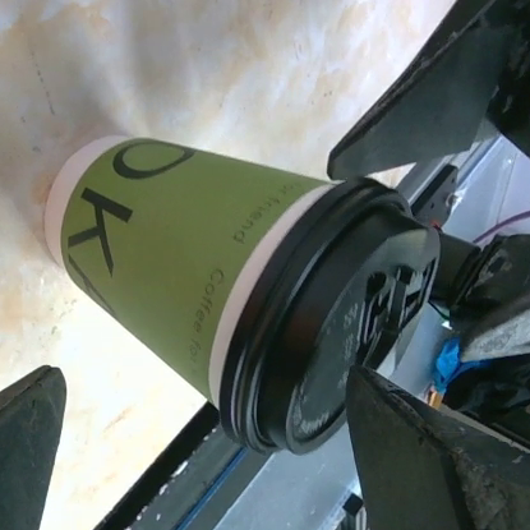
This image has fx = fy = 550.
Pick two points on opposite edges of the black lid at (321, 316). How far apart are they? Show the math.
Physical size: about 8.1 cm
Edge pixels: (237, 438), (403, 200)
Apparent size = sqrt((403 - 237)^2 + (438 - 200)^2) = 290 px
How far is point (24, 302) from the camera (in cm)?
21.7
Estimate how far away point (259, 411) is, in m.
0.148
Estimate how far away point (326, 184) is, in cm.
15.1
